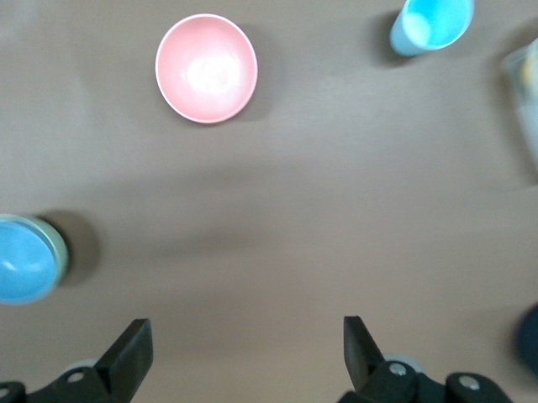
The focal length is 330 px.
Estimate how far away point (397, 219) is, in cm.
51.1
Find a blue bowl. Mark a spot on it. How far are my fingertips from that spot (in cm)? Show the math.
Where the fingertips would meet: pixel (249, 321), depth ≈ 16.4 cm
Blue bowl: pixel (19, 264), depth ≈ 52.3 cm
Forward = object depth − fingertip depth = 52.3 − 16.4 = 35.9 cm
Right of the fingertips ≈ -39.8 cm
Down from the fingertips ≈ 4.1 cm
Total distance = √(forward² + right² + down²) = √(35.9² + (-39.8)² + 4.1²) = 53.8 cm
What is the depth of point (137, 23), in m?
0.467
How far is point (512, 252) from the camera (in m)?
0.513
